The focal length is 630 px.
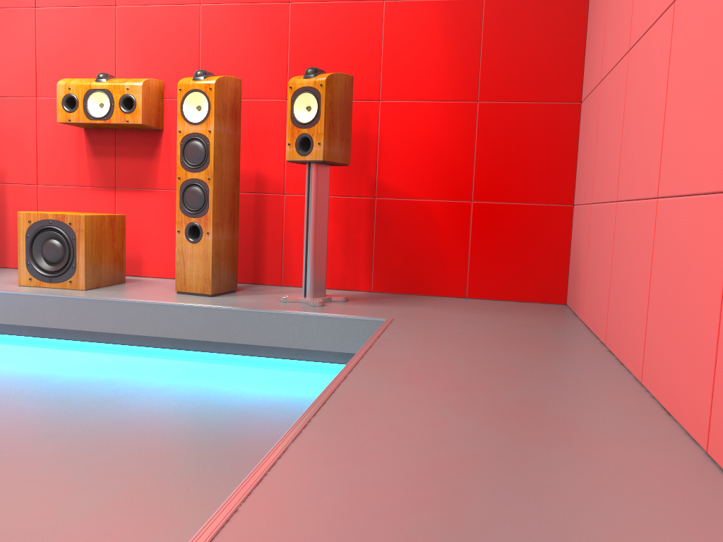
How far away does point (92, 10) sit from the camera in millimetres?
3487

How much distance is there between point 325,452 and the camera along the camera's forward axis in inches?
44.6

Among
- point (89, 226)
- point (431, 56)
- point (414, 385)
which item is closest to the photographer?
point (414, 385)

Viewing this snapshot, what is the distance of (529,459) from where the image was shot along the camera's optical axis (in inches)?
44.9

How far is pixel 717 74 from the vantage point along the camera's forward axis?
4.14 ft

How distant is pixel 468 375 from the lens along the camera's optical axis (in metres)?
1.72

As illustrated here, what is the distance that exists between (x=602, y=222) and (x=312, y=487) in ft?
5.78

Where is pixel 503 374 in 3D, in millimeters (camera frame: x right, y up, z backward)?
(395, -287, -1739)

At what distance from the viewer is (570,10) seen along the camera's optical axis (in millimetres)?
3030

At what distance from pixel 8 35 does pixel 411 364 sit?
3.25m

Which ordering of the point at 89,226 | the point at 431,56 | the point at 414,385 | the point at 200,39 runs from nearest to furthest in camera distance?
the point at 414,385
the point at 89,226
the point at 431,56
the point at 200,39

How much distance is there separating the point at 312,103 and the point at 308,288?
2.72ft

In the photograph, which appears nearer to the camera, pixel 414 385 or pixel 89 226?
pixel 414 385

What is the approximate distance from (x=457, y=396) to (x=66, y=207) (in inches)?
116

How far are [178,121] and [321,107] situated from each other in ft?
2.32

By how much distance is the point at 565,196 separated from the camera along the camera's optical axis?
10.2ft

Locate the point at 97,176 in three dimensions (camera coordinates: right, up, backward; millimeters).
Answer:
(-1510, 542, -3575)

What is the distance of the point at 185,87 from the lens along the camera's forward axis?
2.89m

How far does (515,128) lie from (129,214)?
7.11 ft

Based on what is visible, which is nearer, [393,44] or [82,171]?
[393,44]

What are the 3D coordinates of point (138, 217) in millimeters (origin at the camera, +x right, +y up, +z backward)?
(-1263, 306, -3549)

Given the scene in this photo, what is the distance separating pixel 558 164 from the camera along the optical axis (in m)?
3.10

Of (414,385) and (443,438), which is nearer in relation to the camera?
(443,438)
